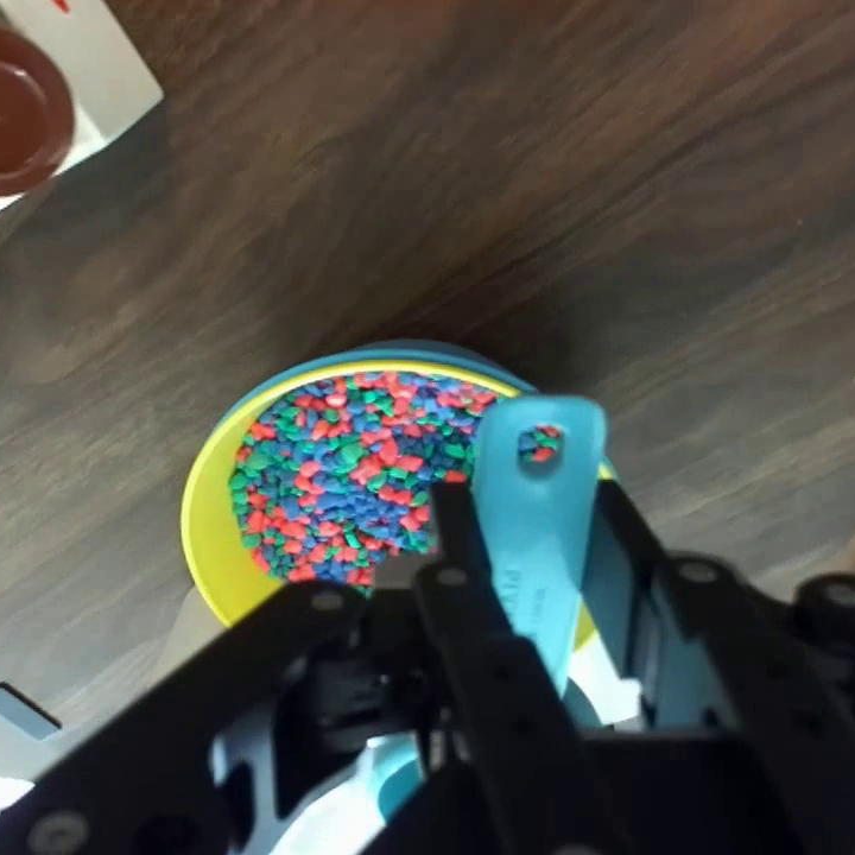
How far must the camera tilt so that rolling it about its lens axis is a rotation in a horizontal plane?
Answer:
35°.
